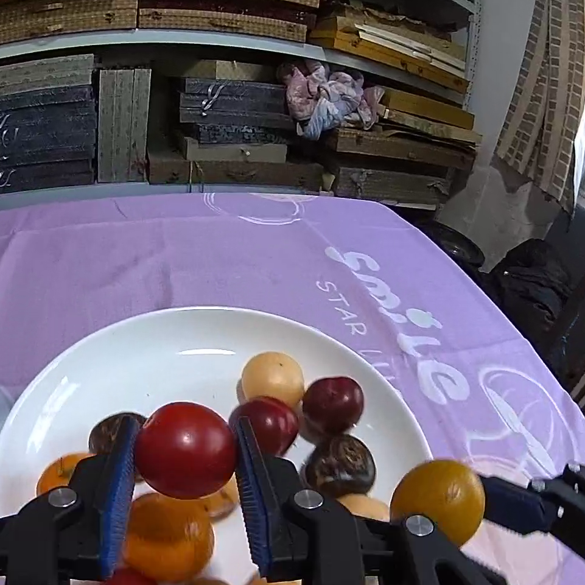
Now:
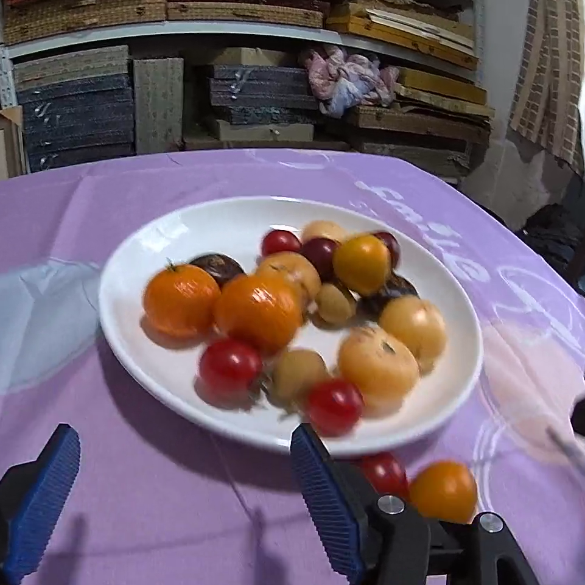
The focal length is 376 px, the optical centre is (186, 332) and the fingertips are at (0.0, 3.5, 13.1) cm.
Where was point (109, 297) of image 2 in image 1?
out of view
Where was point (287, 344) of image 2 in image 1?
[194, 574]
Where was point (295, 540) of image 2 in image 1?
out of view
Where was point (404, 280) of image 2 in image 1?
[360, 444]
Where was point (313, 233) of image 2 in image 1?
[255, 380]
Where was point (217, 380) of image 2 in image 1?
out of view
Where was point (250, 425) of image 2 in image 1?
out of view
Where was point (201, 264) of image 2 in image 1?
[107, 434]
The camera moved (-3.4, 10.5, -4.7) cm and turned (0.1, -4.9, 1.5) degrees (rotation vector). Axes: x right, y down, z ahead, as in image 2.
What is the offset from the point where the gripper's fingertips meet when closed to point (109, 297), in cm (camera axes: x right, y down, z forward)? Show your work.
Match in image 1: out of view, so can't triangulate
Depth by eye ≈ 22.0 cm
Right of the camera = (x - centre x) · depth / focal length = (109 - 186) · 22.0 / 376 = -4.5 cm
Down from the camera = (y - centre y) · depth / focal length = (297 - 332) · 22.0 / 376 = -2.0 cm
From the fingertips = (right, down, depth) - fingertips = (-4.5, -2.0, 22.0) - (0.0, 3.5, 13.1) = (-4.5, -5.5, 8.9) cm
Is that point where the fingertips would close? no
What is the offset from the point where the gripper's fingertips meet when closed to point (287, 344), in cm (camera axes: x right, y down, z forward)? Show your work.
Match in image 1: (194, 574)
Lens distortion: too large to triangulate
Depth by eye ≈ 19.4 cm
Right of the camera = (x - centre x) · depth / focal length = (287 - 186) · 19.4 / 376 = 5.2 cm
Down from the camera = (y - centre y) · depth / focal length = (344 - 332) · 19.4 / 376 = 0.6 cm
From the fingertips = (right, down, depth) - fingertips = (5.2, 0.6, 19.4) - (0.0, 3.5, 13.1) = (5.2, -2.9, 6.3) cm
Is that point where the fingertips would close? no
